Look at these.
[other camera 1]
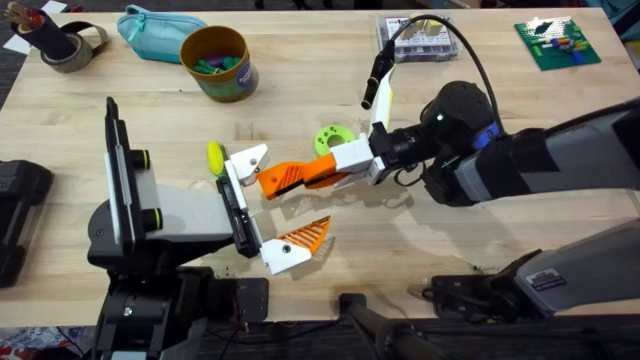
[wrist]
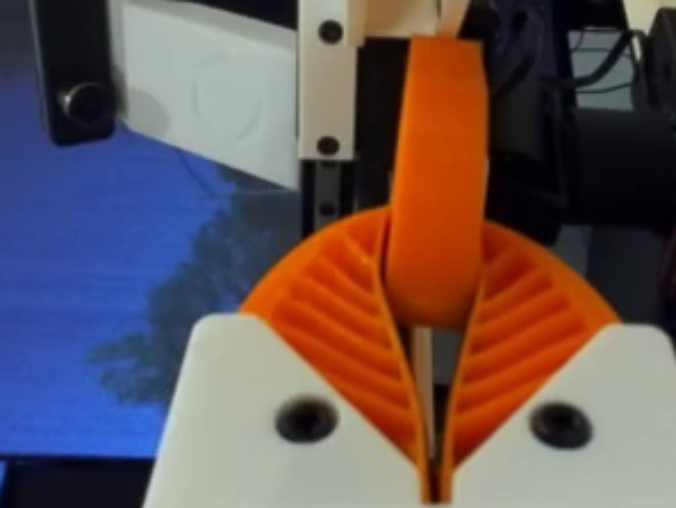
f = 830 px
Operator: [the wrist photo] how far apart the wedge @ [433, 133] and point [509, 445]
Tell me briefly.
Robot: Roughly 0.06 meters in a straight line.
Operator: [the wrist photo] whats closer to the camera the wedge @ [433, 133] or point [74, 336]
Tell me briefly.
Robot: The wedge @ [433, 133] is in front.
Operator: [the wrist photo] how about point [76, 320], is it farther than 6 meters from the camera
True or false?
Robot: False.
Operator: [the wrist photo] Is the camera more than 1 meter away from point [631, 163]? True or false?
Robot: False.
